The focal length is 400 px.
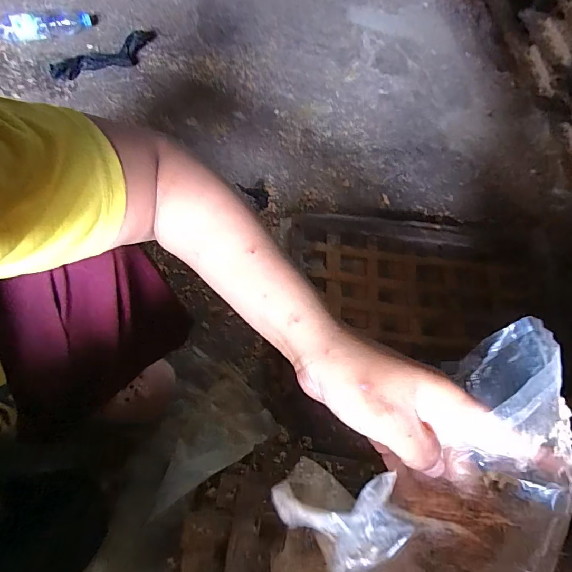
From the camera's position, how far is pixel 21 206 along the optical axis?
22.5cm

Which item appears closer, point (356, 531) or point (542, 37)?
point (356, 531)

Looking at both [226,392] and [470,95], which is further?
[470,95]

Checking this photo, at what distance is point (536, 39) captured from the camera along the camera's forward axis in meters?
1.15

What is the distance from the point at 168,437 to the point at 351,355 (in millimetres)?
525

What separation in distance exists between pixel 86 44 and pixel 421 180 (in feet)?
3.28

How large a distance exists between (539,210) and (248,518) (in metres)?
0.93

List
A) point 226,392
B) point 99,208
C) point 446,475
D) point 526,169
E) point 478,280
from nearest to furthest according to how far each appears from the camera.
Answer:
point 446,475
point 99,208
point 226,392
point 478,280
point 526,169

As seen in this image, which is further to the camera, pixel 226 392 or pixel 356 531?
pixel 226 392

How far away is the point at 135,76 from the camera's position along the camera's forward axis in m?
1.12

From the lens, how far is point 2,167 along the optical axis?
220 millimetres

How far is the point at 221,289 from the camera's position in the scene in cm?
30.9

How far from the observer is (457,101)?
4.096 feet

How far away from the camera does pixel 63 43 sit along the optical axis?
108.9 centimetres

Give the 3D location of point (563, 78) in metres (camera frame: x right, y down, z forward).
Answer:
(0.669, -0.500, 0.955)

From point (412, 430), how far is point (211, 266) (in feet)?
0.59

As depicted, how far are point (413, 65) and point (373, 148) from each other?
1.422 feet

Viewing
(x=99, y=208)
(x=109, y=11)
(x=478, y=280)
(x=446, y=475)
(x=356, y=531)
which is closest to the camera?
(x=356, y=531)

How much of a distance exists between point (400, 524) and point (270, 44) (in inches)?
58.23

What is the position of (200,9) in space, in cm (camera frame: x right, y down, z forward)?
(-29.5, -95.5, 136.9)

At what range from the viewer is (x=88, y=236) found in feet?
0.90

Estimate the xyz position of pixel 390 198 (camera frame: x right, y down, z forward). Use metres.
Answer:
(0.262, -0.220, 0.990)

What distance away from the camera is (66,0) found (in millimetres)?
1186
